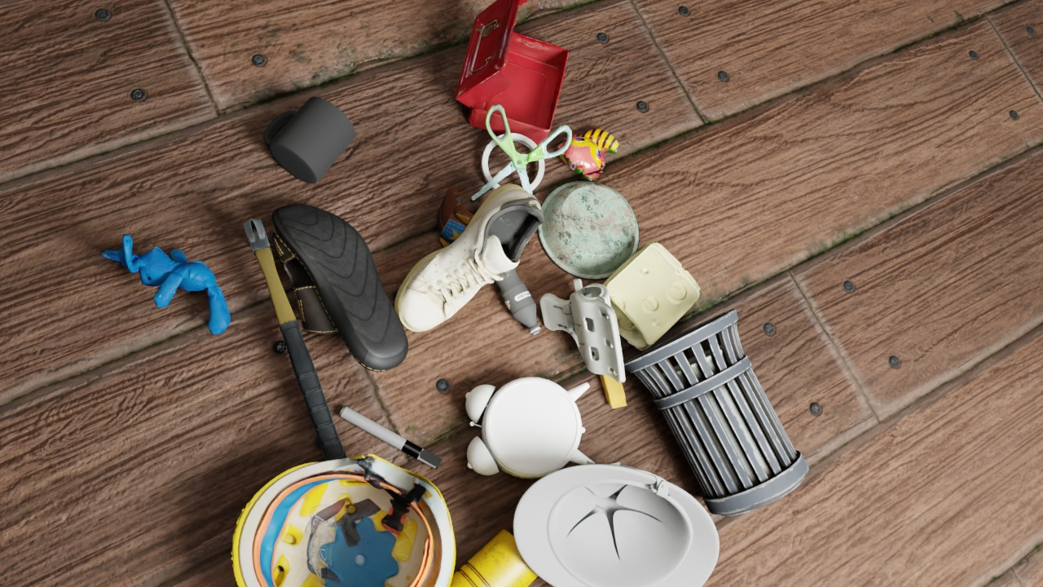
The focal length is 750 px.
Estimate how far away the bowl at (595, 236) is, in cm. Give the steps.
Edge pixels: (538, 230), (638, 230)
Actual size across the view ≈ 14.6 cm
Apparent size = 638 - 538 = 100 px
Distance from the camera = focal length × actual size / apparent size = 750 × 14.6 / 100 = 109.5 cm
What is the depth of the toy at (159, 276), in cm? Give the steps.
Edge pixels: (103, 251), (230, 322)
Actual size across the view ≈ 17.6 cm
Apparent size = √((230 - 103)² + (322 - 251)²) = 145 px
Distance from the camera = focal length × actual size / apparent size = 750 × 17.6 / 145 = 91.0 cm
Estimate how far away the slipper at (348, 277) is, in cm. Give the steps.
Edge pixels: (299, 204), (372, 370)
Actual size across the view ≈ 23.2 cm
Apparent size = √((372 - 299)² + (370 - 204)²) = 181 px
Distance from the camera = focal length × actual size / apparent size = 750 × 23.2 / 181 = 96.1 cm
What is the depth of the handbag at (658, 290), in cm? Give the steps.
Edge pixels: (686, 270), (620, 335)
Actual size across the view ≈ 13.0 cm
Apparent size = √((686 - 620)² + (335 - 270)²) = 93 px
Distance from the camera = focal length × actual size / apparent size = 750 × 13.0 / 93 = 104.8 cm
